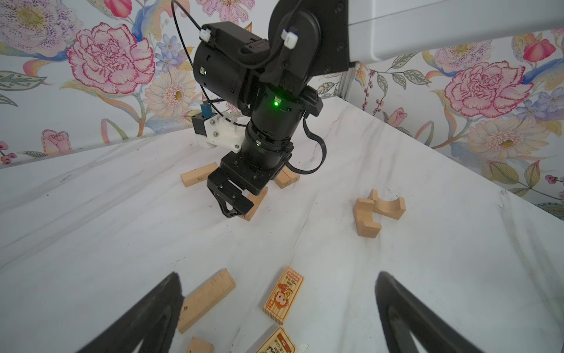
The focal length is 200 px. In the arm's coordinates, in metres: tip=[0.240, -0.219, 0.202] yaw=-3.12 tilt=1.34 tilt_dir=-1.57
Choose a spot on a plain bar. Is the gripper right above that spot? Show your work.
Plain bar: at (206, 299)
Spot straight below the gripper: below the picture
Gap right in the picture ~ -0.074 m
Gap up in the picture ~ 0.057 m
Picture right, in the arm's axes = (cos(yaw), sin(yaw)) = (cos(-3.12), sin(-3.12)) = (-1.000, -0.022)
Picture up, in the arm's axes = (-sin(yaw), cos(yaw)) = (0.022, -1.000)
Move = gap right * picture right + gap up * picture up = -0.074 * (-1.000, -0.022) + 0.057 * (0.022, -1.000) = (0.075, -0.055) m
New position = tip + move = (0.240, -0.219) + (0.075, -0.055) = (0.315, -0.274) m
Length of the move = sqrt(0.075**2 + (-0.055)**2) = 0.093 m
Lined up (within 0.02 m)? 0.093 >= 0.02, so no
